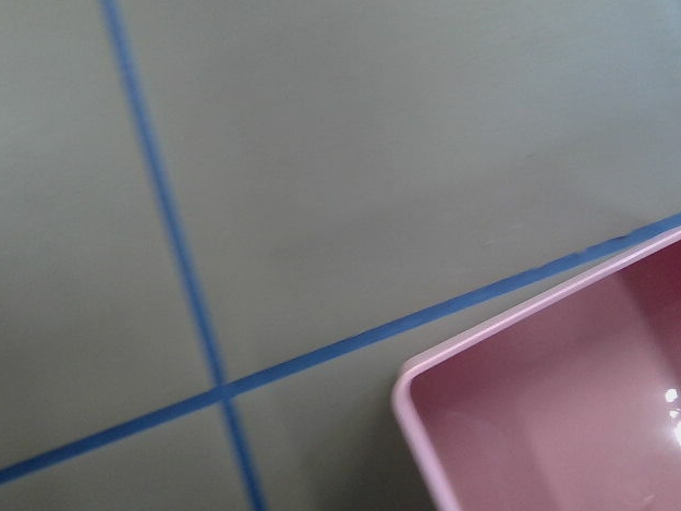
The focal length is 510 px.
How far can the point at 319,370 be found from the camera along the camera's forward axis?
0.354m

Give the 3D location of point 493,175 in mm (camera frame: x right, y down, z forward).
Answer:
(111, -58, 369)

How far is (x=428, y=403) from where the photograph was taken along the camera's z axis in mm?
347

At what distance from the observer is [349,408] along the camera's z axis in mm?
351

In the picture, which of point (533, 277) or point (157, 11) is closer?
point (533, 277)

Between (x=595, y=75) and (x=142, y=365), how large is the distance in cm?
39.2

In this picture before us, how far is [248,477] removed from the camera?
346mm

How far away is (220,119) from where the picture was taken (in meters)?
0.377

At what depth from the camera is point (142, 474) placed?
13.67 inches

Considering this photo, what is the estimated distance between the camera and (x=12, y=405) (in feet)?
1.161

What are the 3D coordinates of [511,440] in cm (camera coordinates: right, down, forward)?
(11.6, 12.6, 34.2)

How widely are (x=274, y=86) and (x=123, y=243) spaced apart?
0.523 feet

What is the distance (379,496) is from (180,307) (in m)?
0.190

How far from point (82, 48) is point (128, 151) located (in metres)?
0.091

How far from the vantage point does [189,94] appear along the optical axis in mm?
380

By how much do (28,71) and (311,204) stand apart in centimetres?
23.9

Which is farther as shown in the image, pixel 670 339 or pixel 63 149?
pixel 63 149

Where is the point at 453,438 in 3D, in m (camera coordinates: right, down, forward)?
(0.077, 0.124, 0.343)

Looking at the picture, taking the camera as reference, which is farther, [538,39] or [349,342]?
[538,39]

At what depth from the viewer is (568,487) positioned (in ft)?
1.107

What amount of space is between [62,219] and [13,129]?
0.081 metres
